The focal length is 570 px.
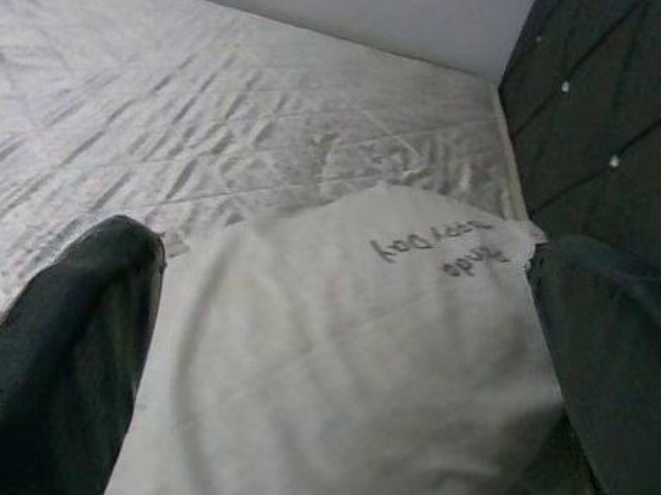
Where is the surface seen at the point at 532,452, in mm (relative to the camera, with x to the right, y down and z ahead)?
(146, 148, 425)

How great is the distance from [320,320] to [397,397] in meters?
0.070

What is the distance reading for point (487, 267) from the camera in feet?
1.569

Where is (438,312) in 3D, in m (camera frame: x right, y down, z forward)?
(0.078, 0.047, 0.421)

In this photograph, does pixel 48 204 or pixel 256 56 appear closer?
pixel 48 204

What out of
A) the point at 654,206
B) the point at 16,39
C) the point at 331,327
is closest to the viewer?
the point at 331,327

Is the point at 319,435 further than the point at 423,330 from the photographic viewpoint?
No

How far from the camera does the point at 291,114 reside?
3.159ft

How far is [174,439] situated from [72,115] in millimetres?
647

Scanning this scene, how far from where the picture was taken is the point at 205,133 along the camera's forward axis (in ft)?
2.790

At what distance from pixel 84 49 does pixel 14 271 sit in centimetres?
56.4

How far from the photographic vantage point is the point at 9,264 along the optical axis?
56.7 centimetres

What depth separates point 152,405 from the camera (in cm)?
31.5

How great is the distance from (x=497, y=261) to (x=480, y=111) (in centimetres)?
73.6

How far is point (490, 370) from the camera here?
0.412 metres

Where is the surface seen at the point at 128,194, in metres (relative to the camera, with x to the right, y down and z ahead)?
(-0.251, -0.066, 0.699)

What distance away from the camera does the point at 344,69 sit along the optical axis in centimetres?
116.6

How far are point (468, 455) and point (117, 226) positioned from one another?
334mm

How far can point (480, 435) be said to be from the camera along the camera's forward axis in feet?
1.255

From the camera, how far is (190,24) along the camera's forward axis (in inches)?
45.95

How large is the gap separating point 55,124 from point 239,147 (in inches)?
10.16

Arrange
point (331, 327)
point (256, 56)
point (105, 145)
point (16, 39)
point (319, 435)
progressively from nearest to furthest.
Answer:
1. point (319, 435)
2. point (331, 327)
3. point (105, 145)
4. point (16, 39)
5. point (256, 56)

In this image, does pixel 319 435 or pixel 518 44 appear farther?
pixel 518 44
